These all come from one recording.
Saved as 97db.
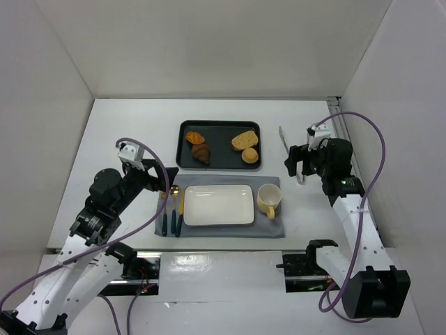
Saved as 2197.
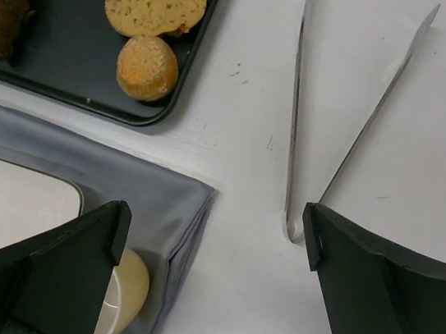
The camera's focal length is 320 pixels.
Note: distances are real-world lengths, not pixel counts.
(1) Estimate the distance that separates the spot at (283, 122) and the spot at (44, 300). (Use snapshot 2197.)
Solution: About 28.4 cm apart.
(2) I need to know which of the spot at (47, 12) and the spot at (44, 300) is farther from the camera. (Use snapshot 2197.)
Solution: It would be the spot at (47, 12).
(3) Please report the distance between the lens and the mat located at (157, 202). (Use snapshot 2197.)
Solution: The camera is 32.1 cm from the mat located at (157, 202).
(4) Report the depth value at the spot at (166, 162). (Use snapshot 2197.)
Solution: That's 33.9 cm.
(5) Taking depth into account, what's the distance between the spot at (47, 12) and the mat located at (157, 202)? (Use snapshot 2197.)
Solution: Estimated: 27.1 cm.
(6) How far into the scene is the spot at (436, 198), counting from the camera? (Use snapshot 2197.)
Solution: 30.9 cm or so.
